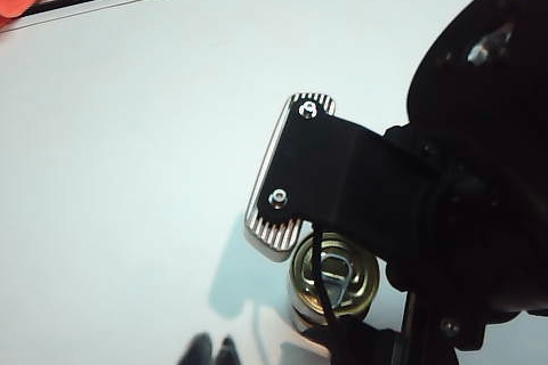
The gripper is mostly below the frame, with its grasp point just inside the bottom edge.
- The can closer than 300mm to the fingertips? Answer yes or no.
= Yes.
